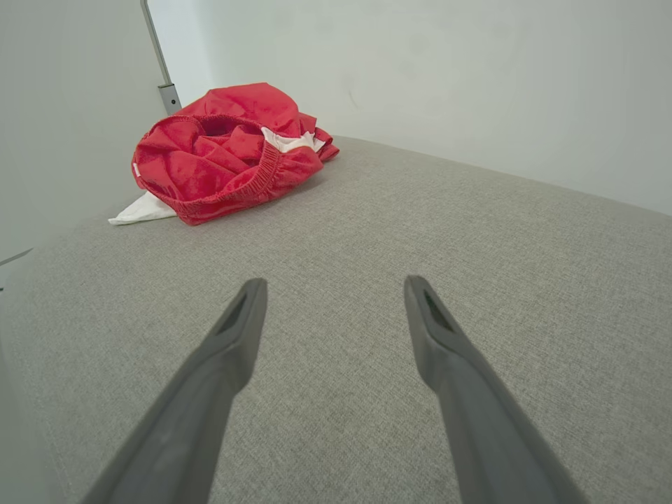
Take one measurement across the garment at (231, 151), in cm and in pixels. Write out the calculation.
True size ~ 17.4 cm
Endpoints: (156, 196), (299, 112)
Apparent size = sqrt((299 - 156)**2 + (196 - 112)**2) = 166 px
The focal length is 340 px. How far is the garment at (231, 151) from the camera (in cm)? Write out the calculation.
Depth = focal length * true size / apparent size = 340 * 17.4 / 166 = 35.6 cm
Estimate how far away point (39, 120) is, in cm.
76.0
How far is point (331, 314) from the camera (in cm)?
22.3
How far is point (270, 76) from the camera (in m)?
0.833
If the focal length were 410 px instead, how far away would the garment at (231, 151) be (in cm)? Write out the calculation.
Depth = focal length * true size / apparent size = 410 * 17.4 / 166 = 43.0 cm
